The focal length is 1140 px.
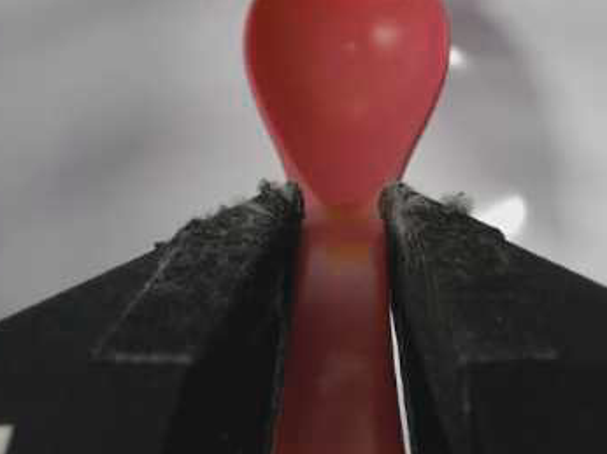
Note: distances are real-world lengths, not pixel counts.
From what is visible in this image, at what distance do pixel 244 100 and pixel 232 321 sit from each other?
147 mm

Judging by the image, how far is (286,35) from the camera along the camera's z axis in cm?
20.0

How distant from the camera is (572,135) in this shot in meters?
0.232

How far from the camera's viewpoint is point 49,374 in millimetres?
88

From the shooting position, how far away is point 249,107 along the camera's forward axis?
0.253 m

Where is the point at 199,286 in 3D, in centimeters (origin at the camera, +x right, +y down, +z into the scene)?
(-1.0, 0.6, 11.1)

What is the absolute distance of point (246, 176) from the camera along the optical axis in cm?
25.4

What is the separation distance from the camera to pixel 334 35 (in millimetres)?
201

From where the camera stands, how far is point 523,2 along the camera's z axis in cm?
23.1

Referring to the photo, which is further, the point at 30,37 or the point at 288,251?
the point at 30,37

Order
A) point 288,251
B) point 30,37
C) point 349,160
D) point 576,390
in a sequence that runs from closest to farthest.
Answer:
point 576,390, point 288,251, point 349,160, point 30,37

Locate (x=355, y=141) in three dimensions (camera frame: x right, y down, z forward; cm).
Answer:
(0.8, -1.4, 18.0)

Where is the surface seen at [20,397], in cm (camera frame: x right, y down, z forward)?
(-2.0, 1.2, 8.4)

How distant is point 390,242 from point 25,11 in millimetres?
108

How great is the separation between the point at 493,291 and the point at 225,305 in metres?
0.025

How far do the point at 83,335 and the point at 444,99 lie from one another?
16.3 cm

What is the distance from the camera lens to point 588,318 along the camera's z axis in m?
0.097

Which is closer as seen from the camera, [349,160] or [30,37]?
[349,160]

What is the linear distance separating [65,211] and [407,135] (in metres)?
0.087

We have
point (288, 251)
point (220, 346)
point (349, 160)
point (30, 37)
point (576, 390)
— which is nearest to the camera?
point (576, 390)

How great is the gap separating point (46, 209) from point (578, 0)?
0.376ft

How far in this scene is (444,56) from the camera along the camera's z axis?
195 millimetres

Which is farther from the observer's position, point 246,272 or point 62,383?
point 246,272
